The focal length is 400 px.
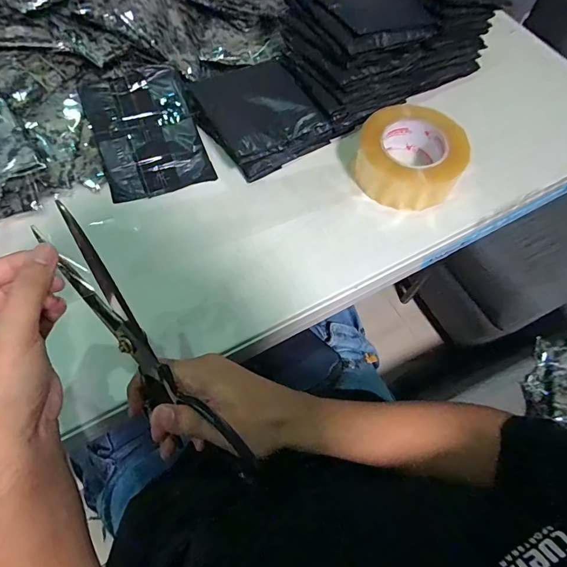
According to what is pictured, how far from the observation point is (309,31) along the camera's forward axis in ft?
1.594

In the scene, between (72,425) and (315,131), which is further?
(315,131)

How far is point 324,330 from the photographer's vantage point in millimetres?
577

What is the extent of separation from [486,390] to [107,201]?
752 millimetres

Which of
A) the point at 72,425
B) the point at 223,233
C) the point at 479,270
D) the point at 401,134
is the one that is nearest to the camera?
the point at 72,425

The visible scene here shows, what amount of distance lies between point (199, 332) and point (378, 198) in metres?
0.270

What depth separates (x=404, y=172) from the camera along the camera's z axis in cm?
47.1

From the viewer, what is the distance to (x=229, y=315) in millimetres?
428

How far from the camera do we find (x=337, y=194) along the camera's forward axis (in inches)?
19.70

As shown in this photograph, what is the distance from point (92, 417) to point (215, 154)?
13.67 inches

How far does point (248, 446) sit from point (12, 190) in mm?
403

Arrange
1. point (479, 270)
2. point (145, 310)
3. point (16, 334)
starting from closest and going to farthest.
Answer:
point (16, 334) → point (145, 310) → point (479, 270)

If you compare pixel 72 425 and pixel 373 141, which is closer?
pixel 72 425

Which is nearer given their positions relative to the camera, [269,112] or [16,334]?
[16,334]

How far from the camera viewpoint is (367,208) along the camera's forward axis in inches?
19.50

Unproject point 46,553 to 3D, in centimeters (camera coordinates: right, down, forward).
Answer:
(-15.2, 17.2, 25.4)

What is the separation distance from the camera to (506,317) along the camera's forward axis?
3.007 ft

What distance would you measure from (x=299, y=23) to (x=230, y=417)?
1.557 feet

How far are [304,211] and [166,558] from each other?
40.1 centimetres

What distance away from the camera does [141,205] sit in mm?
484

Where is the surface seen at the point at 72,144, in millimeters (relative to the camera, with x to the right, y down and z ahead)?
(-271, -178, 486)

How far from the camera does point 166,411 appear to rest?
0.268 metres

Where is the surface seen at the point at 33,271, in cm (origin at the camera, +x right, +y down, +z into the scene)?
(-15.8, -0.8, 24.2)
